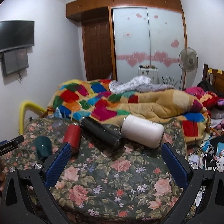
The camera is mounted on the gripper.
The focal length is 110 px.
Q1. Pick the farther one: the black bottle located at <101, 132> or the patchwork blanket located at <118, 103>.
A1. The patchwork blanket.

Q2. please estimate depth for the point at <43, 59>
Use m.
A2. 1.309 m.

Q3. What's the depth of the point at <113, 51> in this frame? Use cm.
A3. 185.8 cm.

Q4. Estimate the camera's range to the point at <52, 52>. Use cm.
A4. 149.9 cm.

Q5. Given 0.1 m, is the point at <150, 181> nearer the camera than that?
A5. No.

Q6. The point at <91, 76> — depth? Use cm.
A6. 285.4 cm.

